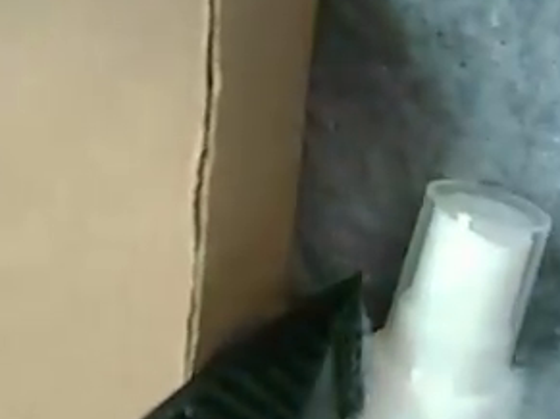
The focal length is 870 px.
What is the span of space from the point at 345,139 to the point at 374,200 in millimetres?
10

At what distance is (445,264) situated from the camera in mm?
111

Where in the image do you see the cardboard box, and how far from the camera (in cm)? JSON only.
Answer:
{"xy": [8, 102], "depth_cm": 14.3}

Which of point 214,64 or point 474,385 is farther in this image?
point 474,385

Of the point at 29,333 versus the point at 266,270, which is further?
the point at 29,333

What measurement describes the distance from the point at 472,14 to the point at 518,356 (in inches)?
2.06

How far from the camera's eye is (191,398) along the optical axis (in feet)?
0.35

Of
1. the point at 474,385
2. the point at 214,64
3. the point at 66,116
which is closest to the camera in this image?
the point at 214,64

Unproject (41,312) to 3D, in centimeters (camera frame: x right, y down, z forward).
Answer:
(-4.0, 1.7, 15.5)

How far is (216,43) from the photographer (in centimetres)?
8.9

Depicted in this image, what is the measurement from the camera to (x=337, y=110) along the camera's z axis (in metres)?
0.13

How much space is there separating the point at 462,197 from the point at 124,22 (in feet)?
0.18

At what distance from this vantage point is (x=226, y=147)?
9.8 cm

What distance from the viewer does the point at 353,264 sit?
0.13m

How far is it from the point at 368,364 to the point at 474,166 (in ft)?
0.10

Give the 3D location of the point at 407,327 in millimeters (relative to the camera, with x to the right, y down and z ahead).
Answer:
(17, 16, 116)

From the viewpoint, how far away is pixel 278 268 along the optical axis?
0.13 meters

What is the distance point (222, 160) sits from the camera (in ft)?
0.32
